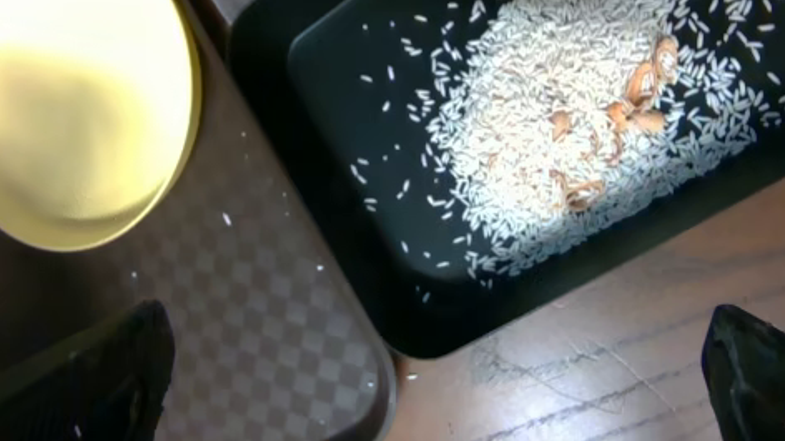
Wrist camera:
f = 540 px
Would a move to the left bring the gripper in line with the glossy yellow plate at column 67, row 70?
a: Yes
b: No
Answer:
a: Yes
